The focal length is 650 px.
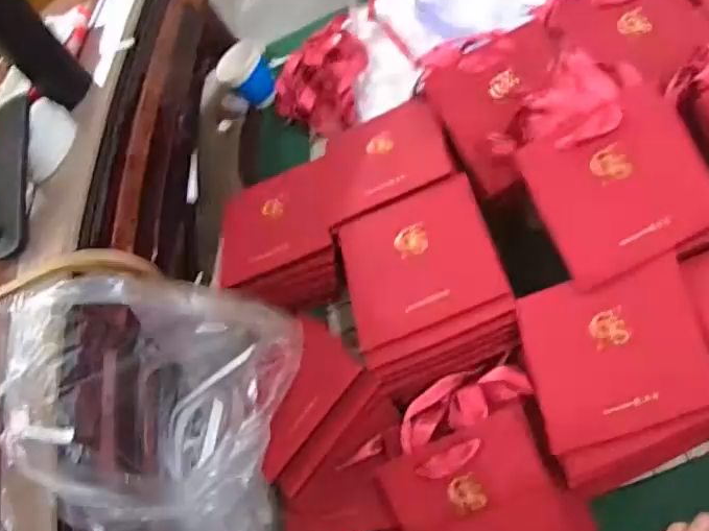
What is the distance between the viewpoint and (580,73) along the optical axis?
57.8 centimetres

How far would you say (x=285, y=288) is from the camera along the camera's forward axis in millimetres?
669

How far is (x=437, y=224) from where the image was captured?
0.611 metres

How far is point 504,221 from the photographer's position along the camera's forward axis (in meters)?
0.603

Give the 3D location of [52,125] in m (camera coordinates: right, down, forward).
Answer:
(-0.348, -0.136, 0.651)

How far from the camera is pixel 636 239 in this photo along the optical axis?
487mm

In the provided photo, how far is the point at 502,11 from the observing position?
0.751 m

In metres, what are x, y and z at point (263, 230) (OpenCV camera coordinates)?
(-0.102, -0.036, 0.713)

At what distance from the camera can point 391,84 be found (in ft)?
2.614

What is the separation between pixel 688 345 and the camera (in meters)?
0.448

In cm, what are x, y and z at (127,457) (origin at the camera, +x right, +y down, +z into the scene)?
(-21.9, 17.3, 54.9)

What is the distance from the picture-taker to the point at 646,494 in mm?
486

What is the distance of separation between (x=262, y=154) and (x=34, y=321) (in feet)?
1.479
